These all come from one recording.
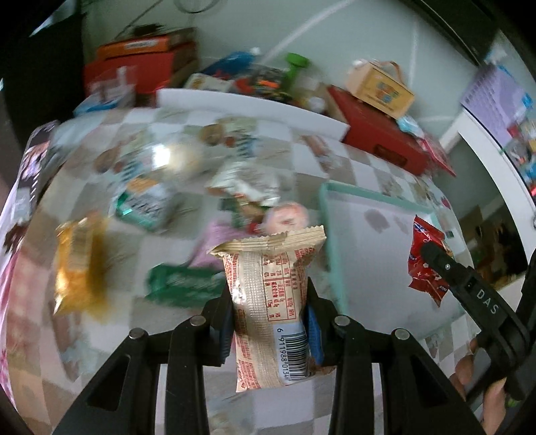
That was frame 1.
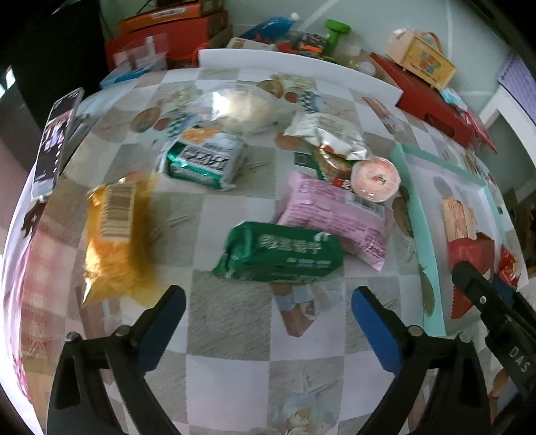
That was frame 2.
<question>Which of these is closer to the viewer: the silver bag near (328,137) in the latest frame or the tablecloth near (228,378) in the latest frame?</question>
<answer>the tablecloth</answer>
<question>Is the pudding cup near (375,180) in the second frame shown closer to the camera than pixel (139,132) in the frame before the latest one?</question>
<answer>yes</answer>
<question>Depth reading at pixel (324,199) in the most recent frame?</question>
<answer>about 147 mm</answer>
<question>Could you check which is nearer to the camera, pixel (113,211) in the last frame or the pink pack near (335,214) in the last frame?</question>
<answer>pixel (113,211) in the last frame</answer>
